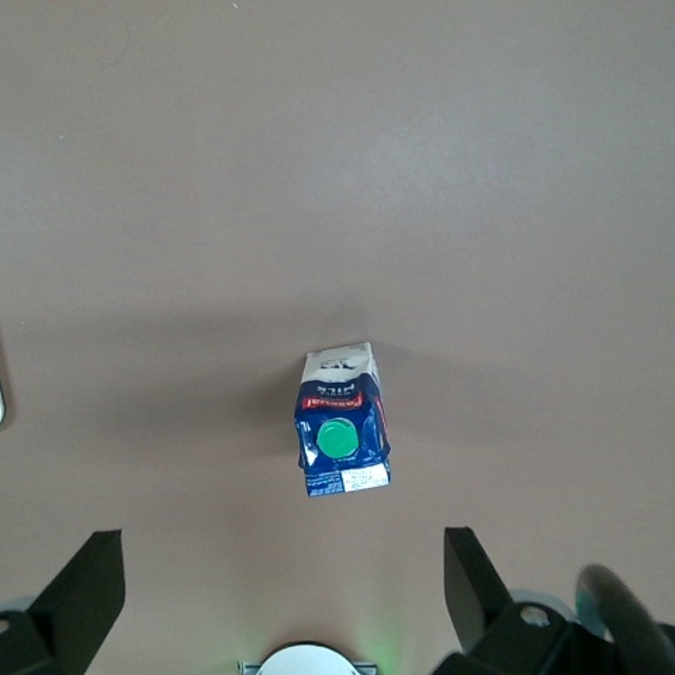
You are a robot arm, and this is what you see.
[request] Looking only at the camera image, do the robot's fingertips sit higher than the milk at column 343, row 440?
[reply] no
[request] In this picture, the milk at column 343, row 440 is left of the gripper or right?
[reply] right
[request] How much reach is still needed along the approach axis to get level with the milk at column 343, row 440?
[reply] about 27.5 centimetres
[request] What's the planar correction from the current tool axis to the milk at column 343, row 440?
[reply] right 3.3 centimetres / down 5.5 centimetres
